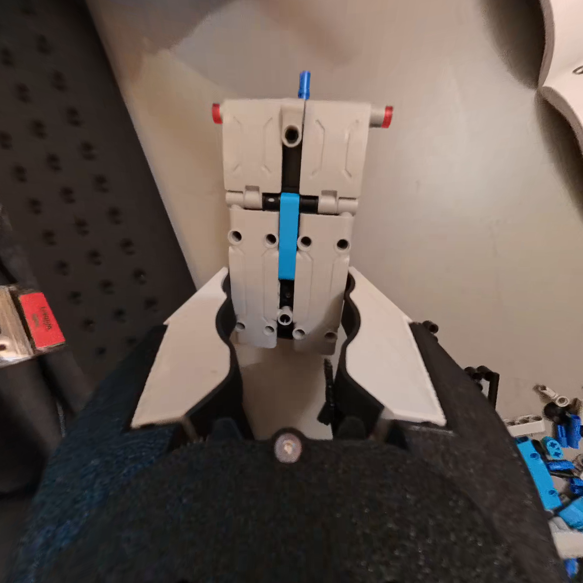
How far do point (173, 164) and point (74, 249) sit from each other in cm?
8.8

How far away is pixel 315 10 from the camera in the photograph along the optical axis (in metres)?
0.147

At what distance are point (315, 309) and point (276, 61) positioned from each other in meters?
0.159

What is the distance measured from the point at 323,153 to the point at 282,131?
1.7 cm

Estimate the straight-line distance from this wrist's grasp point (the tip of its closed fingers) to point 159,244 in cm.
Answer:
9.4

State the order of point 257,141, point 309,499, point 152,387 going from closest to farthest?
point 309,499
point 152,387
point 257,141

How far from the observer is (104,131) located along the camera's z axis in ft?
0.517

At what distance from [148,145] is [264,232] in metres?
0.134

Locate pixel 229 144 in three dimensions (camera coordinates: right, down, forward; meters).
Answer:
(-0.025, -0.058, 0.096)

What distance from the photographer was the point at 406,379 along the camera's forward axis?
0.230 ft

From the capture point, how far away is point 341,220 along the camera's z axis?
103 millimetres

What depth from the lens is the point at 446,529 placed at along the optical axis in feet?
0.135

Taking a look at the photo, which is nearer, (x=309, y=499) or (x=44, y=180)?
(x=309, y=499)

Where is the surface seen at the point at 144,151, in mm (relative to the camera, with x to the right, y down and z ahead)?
(-104, -99, 174)

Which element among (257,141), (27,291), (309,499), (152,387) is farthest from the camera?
(27,291)

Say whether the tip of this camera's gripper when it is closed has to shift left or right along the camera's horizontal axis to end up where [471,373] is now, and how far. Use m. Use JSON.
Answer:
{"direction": "right", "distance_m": 0.123}

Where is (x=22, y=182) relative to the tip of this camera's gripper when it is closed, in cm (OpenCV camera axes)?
(-17.5, -5.6, 0.8)

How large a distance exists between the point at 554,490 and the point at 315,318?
0.219 m

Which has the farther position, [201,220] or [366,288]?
[201,220]

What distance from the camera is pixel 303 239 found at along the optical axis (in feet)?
0.362

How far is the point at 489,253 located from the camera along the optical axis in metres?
0.158

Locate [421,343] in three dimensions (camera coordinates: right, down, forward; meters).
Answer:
(0.043, 0.017, 0.082)

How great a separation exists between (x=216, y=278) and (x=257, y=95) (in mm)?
129

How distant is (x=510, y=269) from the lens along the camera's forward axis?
158 millimetres

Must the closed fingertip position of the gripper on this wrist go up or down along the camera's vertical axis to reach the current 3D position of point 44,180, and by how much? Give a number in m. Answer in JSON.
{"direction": "up", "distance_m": 0.057}

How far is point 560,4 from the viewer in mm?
118

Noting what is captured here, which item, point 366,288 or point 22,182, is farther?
point 22,182
